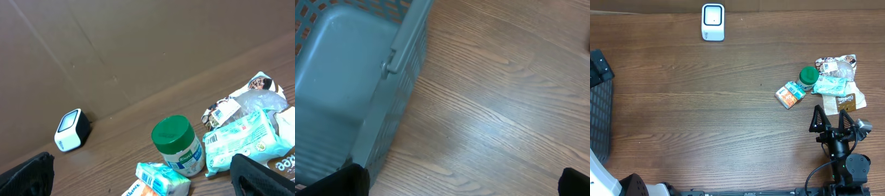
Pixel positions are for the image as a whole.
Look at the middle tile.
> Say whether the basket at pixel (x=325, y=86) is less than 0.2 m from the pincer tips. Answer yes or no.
no
